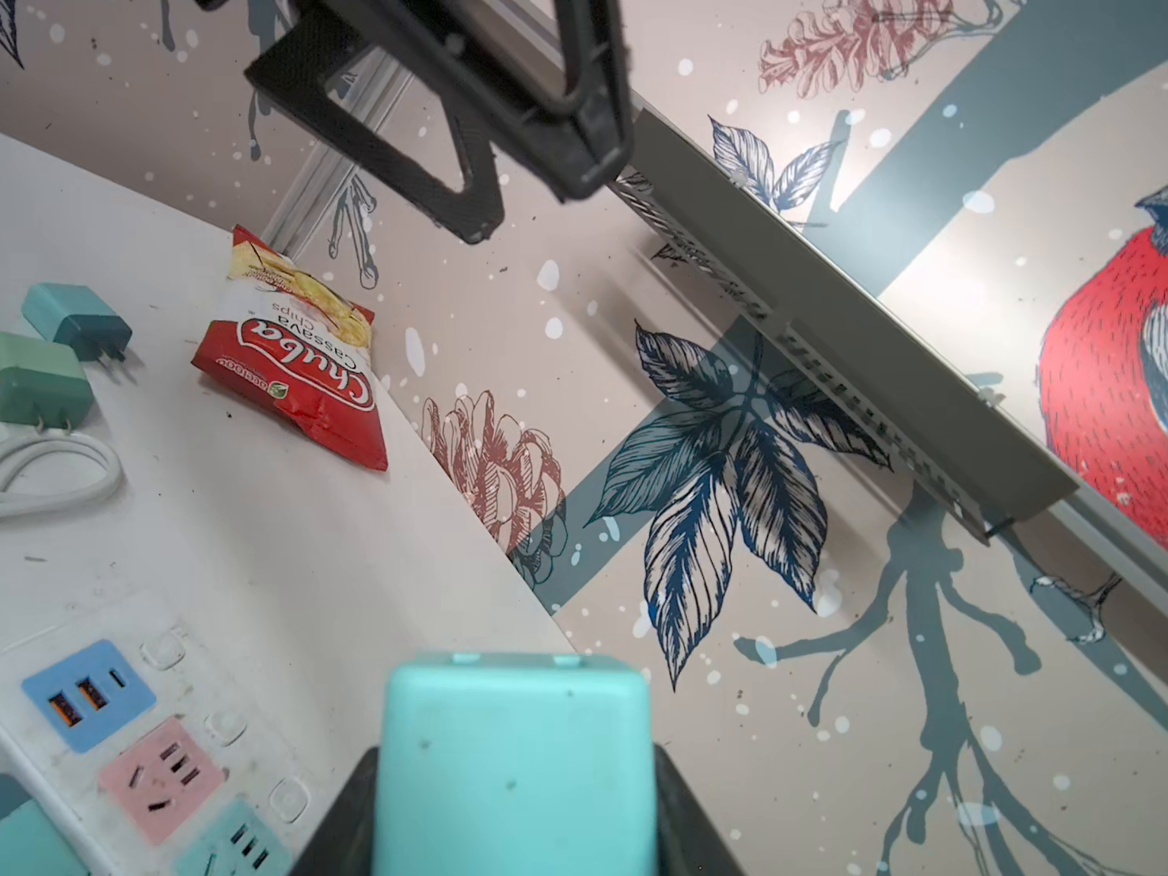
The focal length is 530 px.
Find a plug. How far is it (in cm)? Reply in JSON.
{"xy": [515, 805], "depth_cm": 7.3}
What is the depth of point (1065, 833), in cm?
44.6
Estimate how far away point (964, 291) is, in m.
0.485
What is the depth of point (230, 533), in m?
0.353
